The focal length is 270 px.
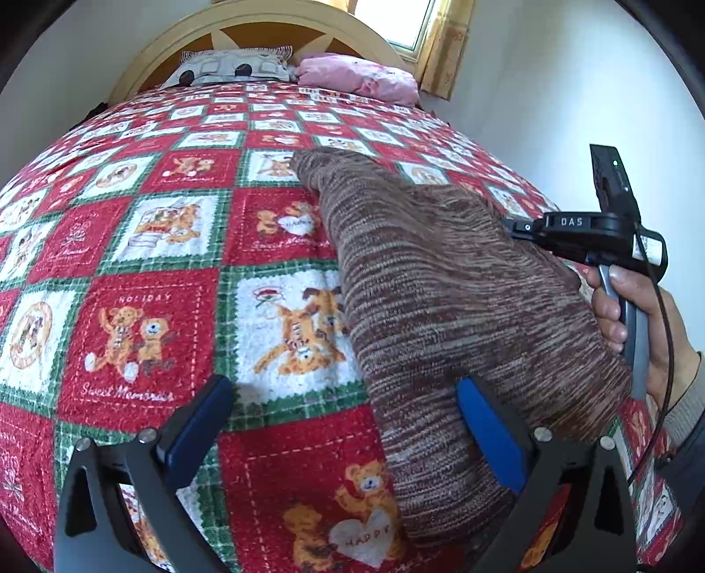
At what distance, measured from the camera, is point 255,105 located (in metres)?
0.475

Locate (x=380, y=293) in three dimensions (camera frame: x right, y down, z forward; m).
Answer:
(0.016, -0.003, 0.118)

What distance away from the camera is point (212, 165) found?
0.740 ft

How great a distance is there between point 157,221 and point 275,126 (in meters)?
0.293

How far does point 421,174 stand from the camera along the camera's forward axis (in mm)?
318

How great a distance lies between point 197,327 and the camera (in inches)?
4.84

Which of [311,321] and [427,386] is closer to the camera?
[427,386]

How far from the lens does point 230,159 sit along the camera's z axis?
23.9cm

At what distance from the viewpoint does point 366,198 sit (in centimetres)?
14.8

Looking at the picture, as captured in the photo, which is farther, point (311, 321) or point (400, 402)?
point (311, 321)

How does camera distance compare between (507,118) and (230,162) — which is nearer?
(230,162)

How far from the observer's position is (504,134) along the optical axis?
1384 millimetres

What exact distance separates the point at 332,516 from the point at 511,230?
0.845 feet

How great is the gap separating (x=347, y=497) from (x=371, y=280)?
9.6 centimetres

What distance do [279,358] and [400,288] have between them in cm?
6.5

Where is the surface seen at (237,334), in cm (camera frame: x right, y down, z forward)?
(-5.3, 1.7, 12.7)

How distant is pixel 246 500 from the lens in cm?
7.9
